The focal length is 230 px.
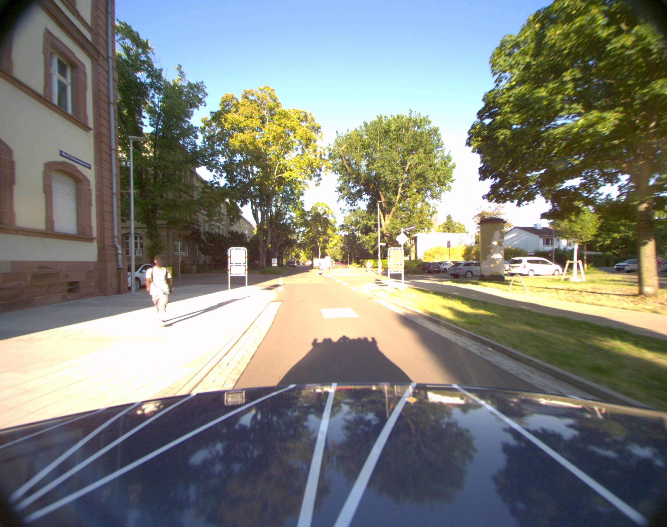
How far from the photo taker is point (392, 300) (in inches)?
399

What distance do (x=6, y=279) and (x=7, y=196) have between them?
2337 mm

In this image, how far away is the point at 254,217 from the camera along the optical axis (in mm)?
31718

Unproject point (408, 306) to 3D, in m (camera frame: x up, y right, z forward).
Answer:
(-1.51, 2.80, 8.86)

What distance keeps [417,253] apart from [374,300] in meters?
32.7

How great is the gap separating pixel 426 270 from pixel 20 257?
30734 millimetres

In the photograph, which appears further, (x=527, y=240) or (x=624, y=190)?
(x=527, y=240)

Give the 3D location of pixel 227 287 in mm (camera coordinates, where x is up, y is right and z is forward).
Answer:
(-1434, -7089, 15508)

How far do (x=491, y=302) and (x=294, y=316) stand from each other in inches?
282

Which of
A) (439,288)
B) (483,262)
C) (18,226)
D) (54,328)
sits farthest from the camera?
(483,262)

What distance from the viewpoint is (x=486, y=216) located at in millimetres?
61387

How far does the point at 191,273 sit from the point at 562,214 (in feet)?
119

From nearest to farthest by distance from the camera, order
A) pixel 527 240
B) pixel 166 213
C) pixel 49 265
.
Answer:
pixel 49 265 < pixel 166 213 < pixel 527 240

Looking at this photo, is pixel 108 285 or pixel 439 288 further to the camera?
pixel 439 288

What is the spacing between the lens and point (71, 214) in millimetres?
8839

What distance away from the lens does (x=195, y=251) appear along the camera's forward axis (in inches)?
1409

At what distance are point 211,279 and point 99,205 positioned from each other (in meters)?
15.1

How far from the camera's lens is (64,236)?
8.56 metres

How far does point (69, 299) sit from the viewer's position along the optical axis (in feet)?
27.5

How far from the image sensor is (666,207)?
7.66 metres

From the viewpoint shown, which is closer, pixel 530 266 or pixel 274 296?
pixel 274 296

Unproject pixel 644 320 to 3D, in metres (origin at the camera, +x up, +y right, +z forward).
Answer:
(-1.34, 7.66, 5.79)

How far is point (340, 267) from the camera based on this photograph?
110 feet
